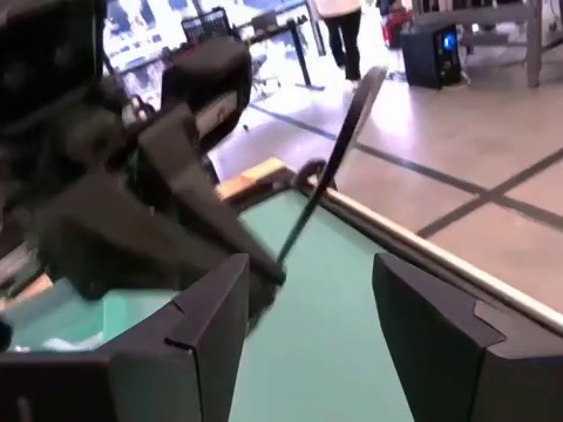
- Depth-wise, which is further back, point (542, 251) or point (232, 319)?
- Point (542, 251) is further.
- Depth-wise, which is further back, point (503, 320) or point (509, 140)?
- Point (509, 140) is further.
- Depth-wise, which is further back, point (208, 295) or point (487, 126)?
- Point (487, 126) is further.
- How much distance separates the camera from point (124, 305)? Round it.
- Maybe 20in.
- How far would I have to move to get from point (232, 319) to point (487, 126) in a straight line? Round it.
- I get 114in.
